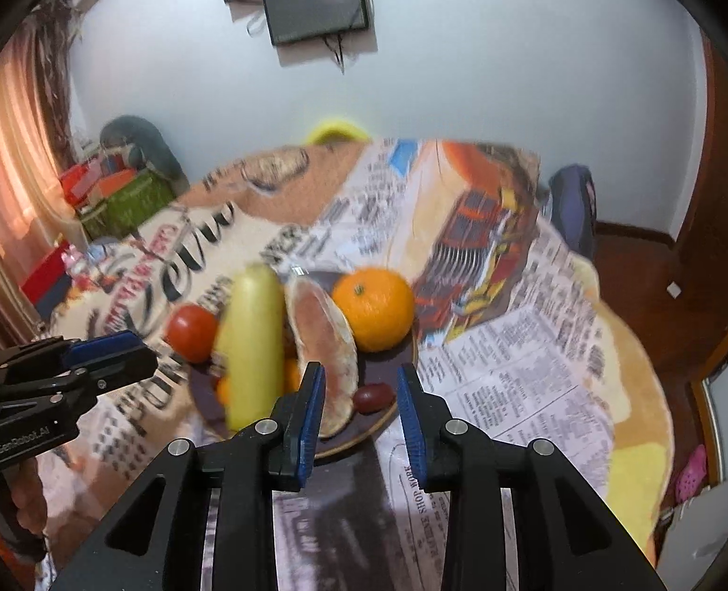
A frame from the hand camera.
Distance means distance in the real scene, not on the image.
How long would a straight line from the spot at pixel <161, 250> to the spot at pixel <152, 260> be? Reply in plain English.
Looks like 1.0 inches.
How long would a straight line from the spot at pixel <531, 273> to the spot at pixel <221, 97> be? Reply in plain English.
Looks like 56.7 inches.
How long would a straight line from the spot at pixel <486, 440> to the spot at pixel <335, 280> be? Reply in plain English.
Looks like 9.2 inches.
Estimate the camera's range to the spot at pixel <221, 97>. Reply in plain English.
It's about 39.8 inches away.
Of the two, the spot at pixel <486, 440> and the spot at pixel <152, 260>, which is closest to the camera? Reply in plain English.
The spot at pixel <486, 440> is closer.
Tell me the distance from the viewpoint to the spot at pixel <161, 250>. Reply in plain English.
The spot at pixel <161, 250> sits about 15.1 inches away.
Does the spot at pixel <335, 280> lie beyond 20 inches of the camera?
Nope
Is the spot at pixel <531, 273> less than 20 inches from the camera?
Yep
